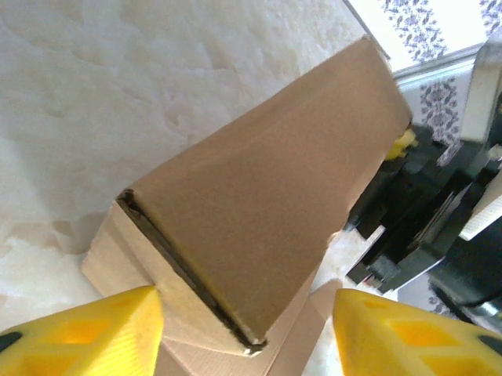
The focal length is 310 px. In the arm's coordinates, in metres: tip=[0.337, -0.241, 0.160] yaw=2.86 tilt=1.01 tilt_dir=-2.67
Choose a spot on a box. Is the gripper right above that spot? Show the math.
Box: at (227, 226)
Going straight down, the gripper lands at: (248, 303)
Error right in the image ≈ -0.014 m
Error up in the image ≈ 0.022 m
Image right, in the arm's axes = (cos(yaw), sin(yaw)) = (cos(2.86), sin(2.86)) = (-0.961, 0.278)
Image up, in the arm's axes = (-sin(yaw), cos(yaw)) = (-0.278, -0.961)
Move = error right × image right + error up × image up = -0.014 × (-0.961, 0.278) + 0.022 × (-0.278, -0.961) = (0.007, -0.025) m
New position = tip + move = (0.337, -0.241) + (0.007, -0.025) = (0.344, -0.266) m
Length of the move = √(0.007² + (-0.025)²) = 0.026 m
Lined up (within 0.02 m)? 0.026 ≥ 0.02, so no
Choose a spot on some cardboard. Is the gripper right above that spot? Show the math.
Cardboard: at (286, 354)
Going straight down, the gripper lands at: (248, 303)
Error right in the image ≈ 0.223 m
Error up in the image ≈ -0.102 m
Image right, in the arm's axes = (cos(yaw), sin(yaw)) = (cos(2.86), sin(2.86)) = (-0.961, 0.278)
Image up, in the arm's axes = (-sin(yaw), cos(yaw)) = (-0.278, -0.961)
Move = error right × image right + error up × image up = 0.223 × (-0.961, 0.278) + (-0.102) × (-0.278, -0.961) = (-0.186, 0.160) m
New position = tip + move = (0.337, -0.241) + (-0.186, 0.160) = (0.151, -0.081) m
Length of the move = √((-0.186)² + 0.160²) = 0.245 m
Lined up (within 0.02 m)? 0.245 ≥ 0.02, so no
